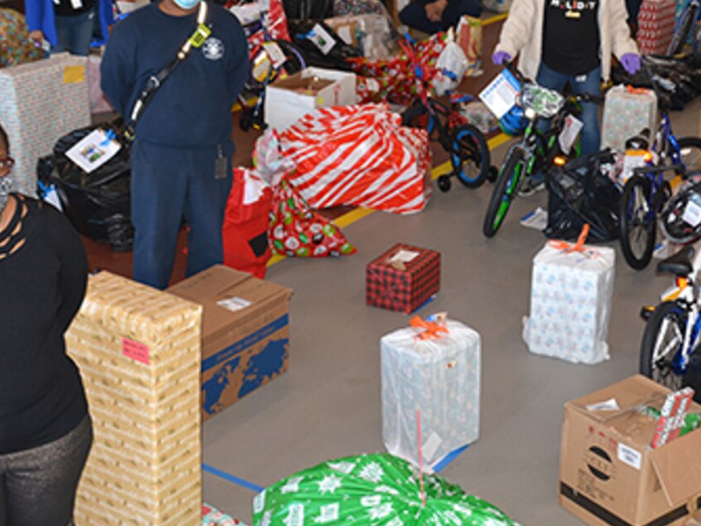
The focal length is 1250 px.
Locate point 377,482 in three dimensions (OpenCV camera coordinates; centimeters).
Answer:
(8, 66, 379)

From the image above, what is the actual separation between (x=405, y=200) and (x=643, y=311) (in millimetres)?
2834

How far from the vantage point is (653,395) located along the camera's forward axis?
5.03m

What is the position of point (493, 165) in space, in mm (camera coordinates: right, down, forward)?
(1033, -702, 8952)

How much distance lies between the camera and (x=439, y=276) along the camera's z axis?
22.7ft

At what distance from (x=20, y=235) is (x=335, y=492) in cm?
120

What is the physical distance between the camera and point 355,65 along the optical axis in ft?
32.5

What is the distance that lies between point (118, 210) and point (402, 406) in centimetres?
284

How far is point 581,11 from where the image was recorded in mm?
7571

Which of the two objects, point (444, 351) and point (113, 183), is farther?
point (113, 183)

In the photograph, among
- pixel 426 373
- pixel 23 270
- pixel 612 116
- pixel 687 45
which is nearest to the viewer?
pixel 23 270

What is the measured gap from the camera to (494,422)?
5.66 m

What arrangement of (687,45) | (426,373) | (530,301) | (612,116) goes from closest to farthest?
(426,373) < (530,301) < (612,116) < (687,45)

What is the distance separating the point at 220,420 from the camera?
5.71m

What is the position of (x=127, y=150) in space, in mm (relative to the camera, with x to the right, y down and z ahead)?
(-1345, -679, 7565)

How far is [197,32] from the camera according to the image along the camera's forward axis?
18.5 feet

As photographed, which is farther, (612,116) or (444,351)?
(612,116)

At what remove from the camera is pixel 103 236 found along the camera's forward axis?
755 cm

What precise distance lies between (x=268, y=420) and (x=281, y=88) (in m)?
3.48

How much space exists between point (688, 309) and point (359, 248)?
8.63ft

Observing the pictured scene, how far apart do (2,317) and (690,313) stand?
125 inches

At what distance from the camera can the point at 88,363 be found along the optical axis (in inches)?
153

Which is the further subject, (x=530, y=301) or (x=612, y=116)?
(x=612, y=116)
